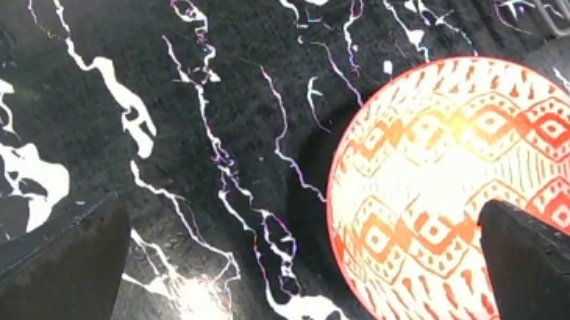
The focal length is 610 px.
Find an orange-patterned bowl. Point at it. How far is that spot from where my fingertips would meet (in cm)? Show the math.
Where the fingertips would meet: at (306, 212), depth ≈ 14.9 cm
Orange-patterned bowl: at (463, 131), depth ≈ 26.6 cm
Ahead = object depth − fingertip depth = 26.6 − 14.9 = 11.7 cm
Right of the fingertips ≈ 6.7 cm
Down from the fingertips ≈ -2.0 cm
Distance = √(ahead² + right² + down²) = √(11.7² + 6.7² + (-2.0)²) = 13.6 cm
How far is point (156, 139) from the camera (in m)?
0.287
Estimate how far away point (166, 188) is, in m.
0.285
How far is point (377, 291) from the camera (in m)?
0.246
